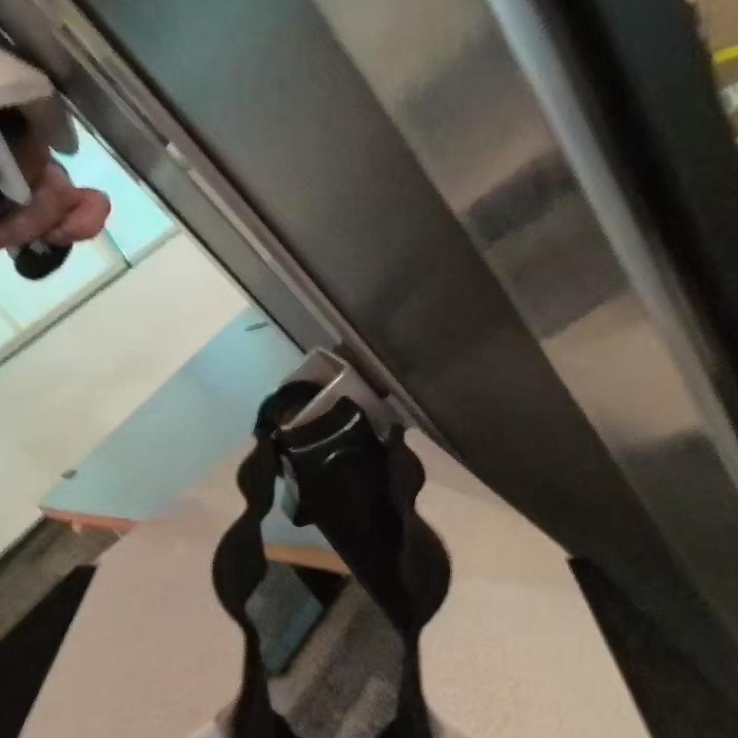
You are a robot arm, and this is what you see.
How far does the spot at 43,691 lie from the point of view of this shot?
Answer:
About 2.6 in.
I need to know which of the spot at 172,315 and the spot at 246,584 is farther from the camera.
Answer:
The spot at 172,315.
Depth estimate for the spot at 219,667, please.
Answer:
About 2.8 in.
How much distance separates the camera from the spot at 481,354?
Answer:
About 4.1 in.
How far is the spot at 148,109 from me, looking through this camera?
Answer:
About 5.7 in.
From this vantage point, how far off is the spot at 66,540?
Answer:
About 114.5 in.
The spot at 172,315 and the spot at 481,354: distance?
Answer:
About 160.8 in.
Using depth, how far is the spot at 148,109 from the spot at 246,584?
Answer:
About 4.1 in.
